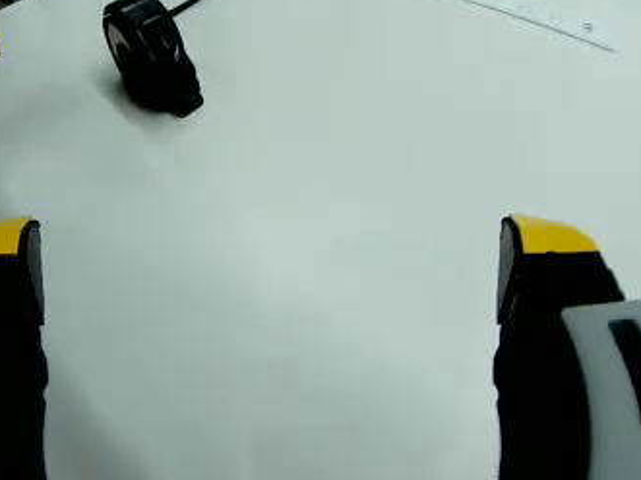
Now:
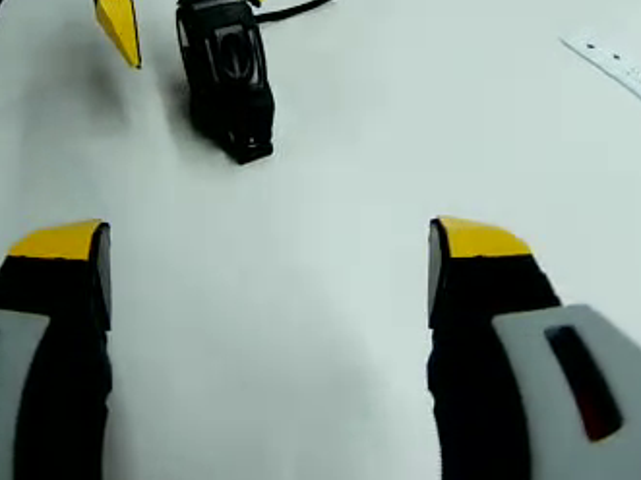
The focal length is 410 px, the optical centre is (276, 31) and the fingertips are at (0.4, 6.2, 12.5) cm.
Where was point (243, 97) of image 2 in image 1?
[172, 67]
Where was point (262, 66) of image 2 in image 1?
[180, 42]
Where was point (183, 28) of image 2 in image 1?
[114, 29]
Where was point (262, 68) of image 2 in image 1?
[180, 44]
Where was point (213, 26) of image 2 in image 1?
[141, 19]
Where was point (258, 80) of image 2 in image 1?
[179, 53]
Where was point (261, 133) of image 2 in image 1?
[193, 90]
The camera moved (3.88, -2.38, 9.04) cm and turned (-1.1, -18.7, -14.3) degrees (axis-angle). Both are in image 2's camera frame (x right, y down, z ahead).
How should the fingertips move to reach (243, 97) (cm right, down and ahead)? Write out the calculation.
In image 1: (172, 67)
Lens distortion: small
Without the rotation = (172, 67) rotated by (1.1, 18.7, 14.3) degrees = (302, 49)
Disparity in x = 302 - 243 = 59 px
Pixels from centre = 302 - 276 = 26 px
Depth = (focal length · move right - pixels from centre · move ahead) / disparity = (410 · 3.88 - 26 · 9.04) / 59 = (1590.8 - 235.04) / 59 = 1355.76 / 59 = 23.0 cm
Right of the camera = (x - centre x) · depth / focal length = (243 - 276) · 23.0 / 410 = -1.9 cm
Down from the camera = (y - centre y) · depth / focal length = (97 - 31) · 23.0 / 410 = 3.7 cm
Offset = (right, down, depth) - fingertips = (-1.9, 3.7, 23.0) - (0.4, 6.2, 12.5) = (-2.3, -2.5, 10.5) cm
Between the fingers? no
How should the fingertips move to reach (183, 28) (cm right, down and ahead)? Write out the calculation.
In image 1: (114, 29)
Lens distortion: too large to triangulate
Depth ≈ 24.9 cm
Right of the camera ≈ -5.8 cm
Down from the camera ≈ -0.2 cm
Offset = (right, down, depth) - fingertips = (-5.8, -0.2, 24.9) - (0.4, 6.2, 12.5) = (-6.2, -6.4, 12.4) cm
Between the fingers? no
